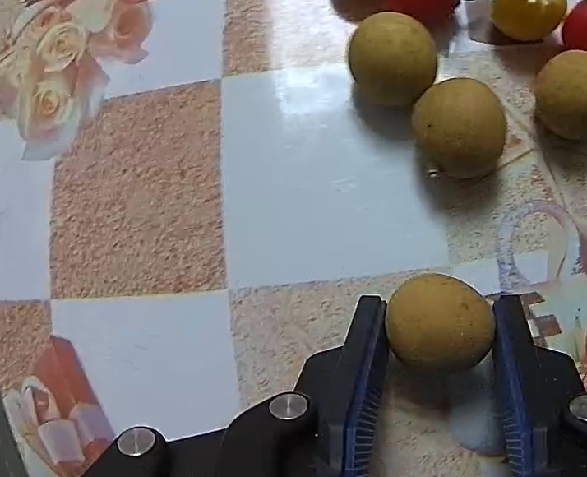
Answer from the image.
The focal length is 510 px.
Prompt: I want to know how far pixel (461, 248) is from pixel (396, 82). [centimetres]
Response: About 5.0 cm.

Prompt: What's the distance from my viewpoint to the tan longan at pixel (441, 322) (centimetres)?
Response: About 10.6 cm.

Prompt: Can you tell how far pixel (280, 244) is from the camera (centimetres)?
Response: About 14.7 cm.

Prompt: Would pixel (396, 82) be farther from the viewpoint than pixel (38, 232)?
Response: No.

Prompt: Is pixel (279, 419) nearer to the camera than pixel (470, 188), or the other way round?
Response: Pixel (279, 419).

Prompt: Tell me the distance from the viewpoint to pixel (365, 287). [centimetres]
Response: About 14.0 cm.

